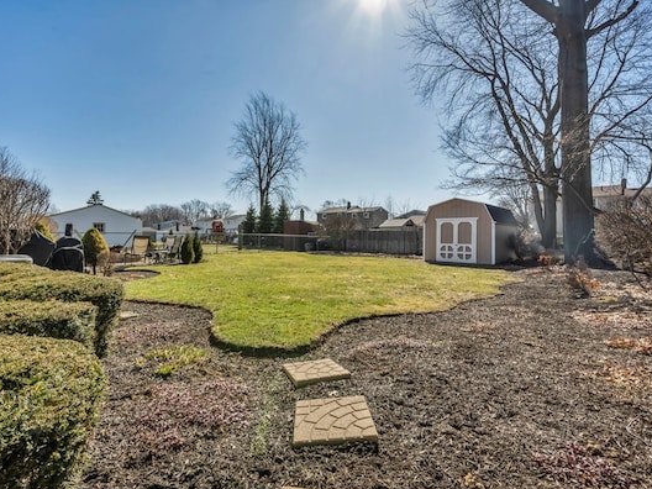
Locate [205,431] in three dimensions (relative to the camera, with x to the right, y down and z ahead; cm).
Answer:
(-79, 122, 219)

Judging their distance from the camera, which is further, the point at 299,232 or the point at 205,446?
the point at 299,232

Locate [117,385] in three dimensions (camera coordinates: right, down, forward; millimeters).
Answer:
(-1782, 1207, 2831)

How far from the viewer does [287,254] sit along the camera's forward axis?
18.2m

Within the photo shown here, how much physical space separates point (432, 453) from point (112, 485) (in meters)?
1.75

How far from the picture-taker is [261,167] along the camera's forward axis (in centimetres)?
3002

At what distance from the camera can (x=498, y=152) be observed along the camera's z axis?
1260 centimetres

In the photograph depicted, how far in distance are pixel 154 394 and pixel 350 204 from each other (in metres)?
40.6

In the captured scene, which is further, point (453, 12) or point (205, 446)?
point (453, 12)

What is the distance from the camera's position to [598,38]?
42.6 feet

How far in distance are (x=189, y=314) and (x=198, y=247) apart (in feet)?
27.9

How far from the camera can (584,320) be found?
5.11 metres

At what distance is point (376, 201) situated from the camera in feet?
132

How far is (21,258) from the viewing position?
215 inches

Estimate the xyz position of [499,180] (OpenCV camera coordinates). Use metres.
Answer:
(6.30, -2.33, 12.86)

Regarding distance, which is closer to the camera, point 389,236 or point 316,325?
point 316,325

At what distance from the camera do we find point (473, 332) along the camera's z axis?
176 inches

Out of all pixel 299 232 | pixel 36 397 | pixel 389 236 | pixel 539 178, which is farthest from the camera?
pixel 299 232

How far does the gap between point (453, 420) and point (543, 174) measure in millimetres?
12889

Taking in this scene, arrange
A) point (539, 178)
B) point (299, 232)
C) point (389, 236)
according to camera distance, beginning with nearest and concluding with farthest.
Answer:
point (539, 178) → point (389, 236) → point (299, 232)

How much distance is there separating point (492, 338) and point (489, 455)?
7.95ft

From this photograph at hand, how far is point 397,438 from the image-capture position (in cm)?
218

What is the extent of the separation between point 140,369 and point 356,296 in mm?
4205
